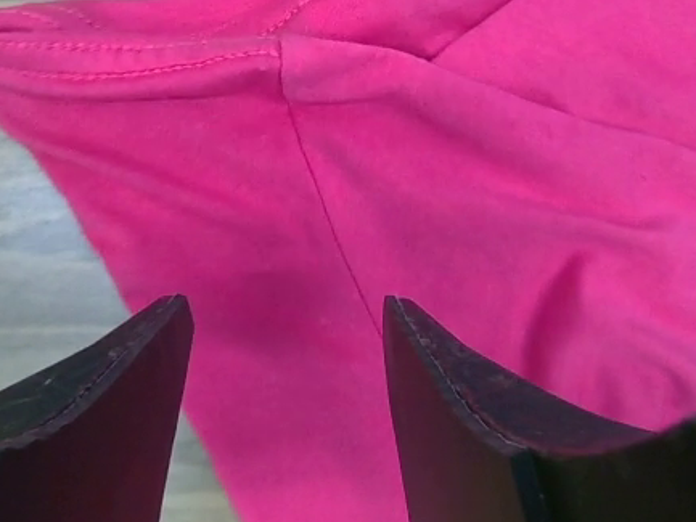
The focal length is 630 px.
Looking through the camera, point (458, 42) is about 192mm away.
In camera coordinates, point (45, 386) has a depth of 90mm.
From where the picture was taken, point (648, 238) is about 201mm away.
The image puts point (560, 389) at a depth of 202mm.
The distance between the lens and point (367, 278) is 197mm.
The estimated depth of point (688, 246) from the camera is 203mm.
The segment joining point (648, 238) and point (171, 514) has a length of 178mm.
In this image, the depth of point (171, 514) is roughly 209mm.
